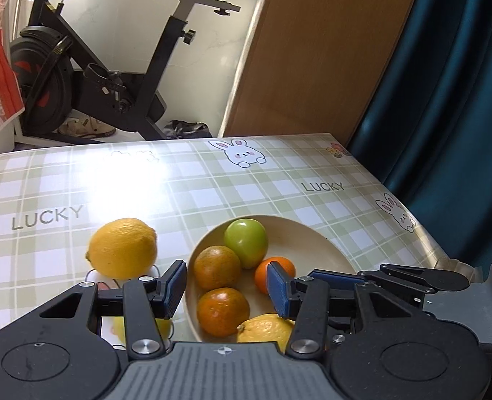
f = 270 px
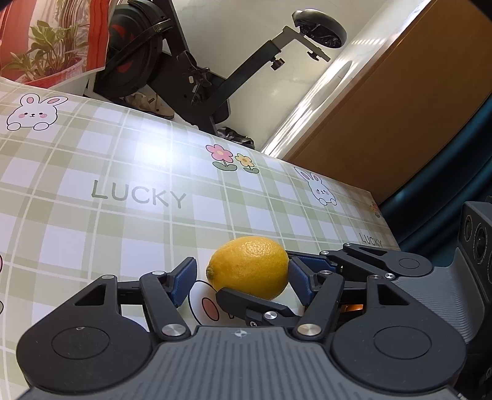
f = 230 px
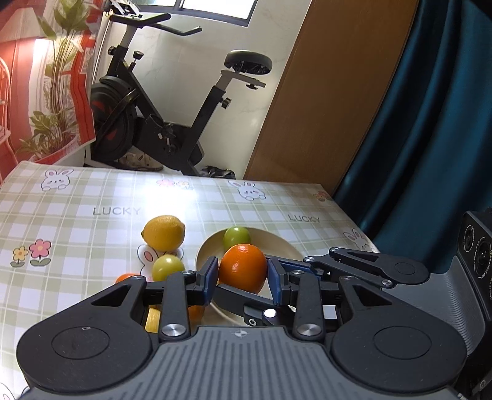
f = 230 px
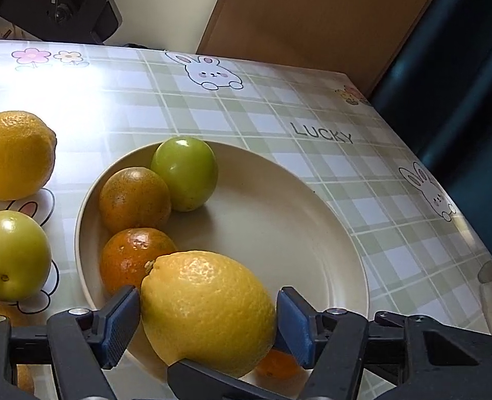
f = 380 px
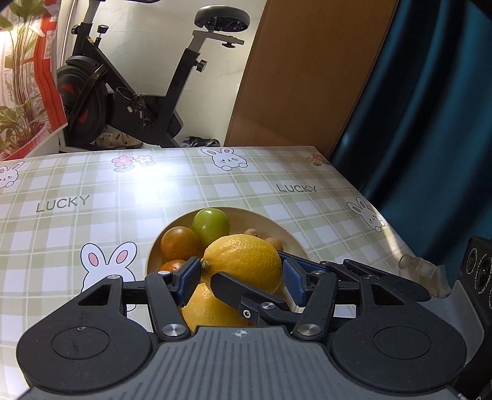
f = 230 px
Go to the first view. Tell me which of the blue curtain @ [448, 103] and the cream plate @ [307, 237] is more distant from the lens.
My answer is the blue curtain.
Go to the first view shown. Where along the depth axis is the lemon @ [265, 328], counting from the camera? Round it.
Depth: 18 cm.
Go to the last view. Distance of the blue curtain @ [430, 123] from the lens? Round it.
36 cm, roughly.
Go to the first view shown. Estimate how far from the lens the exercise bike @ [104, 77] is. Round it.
About 64 cm.
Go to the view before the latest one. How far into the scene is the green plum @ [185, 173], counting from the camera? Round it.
It's 23 cm away.
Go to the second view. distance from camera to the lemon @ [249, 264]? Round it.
14 cm or so.
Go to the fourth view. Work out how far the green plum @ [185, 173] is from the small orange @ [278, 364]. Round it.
About 13 cm, straight-line.
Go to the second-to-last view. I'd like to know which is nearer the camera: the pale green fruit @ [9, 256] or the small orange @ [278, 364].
Looks like the pale green fruit.
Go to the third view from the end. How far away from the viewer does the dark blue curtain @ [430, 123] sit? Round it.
Roughly 43 cm from the viewpoint.
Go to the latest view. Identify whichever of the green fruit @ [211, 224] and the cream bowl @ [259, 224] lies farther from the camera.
The cream bowl is farther.
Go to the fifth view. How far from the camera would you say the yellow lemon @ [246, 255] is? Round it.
Estimated at 14 cm.
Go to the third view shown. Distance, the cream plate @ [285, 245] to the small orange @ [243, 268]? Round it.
Somewhere around 27 cm.
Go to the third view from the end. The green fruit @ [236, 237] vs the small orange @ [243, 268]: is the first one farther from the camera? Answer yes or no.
Yes.
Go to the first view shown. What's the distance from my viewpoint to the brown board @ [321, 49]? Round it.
50 cm or so.
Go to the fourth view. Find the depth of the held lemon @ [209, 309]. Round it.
Depth: 13 cm.
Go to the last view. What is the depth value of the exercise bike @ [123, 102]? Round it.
Estimated at 68 cm.
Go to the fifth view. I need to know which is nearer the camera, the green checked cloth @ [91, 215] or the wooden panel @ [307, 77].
The green checked cloth is nearer.
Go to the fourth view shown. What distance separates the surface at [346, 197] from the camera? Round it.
Estimated at 36 cm.
